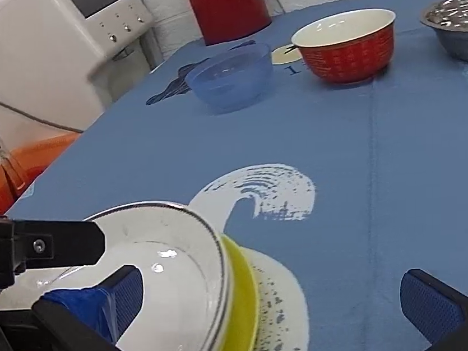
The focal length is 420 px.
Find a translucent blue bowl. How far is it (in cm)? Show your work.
Position in the image: (237, 77)
Opposite edges: (197, 96), (271, 62)
Apparent span = √((271 - 197)² + (96 - 62)²) = 81 px
True span ≈ 8.7 cm
Depth = focal length · true span / apparent span = 420 · 8.7 / 81 = 45.1 cm
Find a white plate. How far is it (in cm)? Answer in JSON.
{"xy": [175, 335], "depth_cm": 20.0}
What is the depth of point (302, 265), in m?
0.233
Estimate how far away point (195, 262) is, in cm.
22.7
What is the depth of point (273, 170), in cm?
32.8
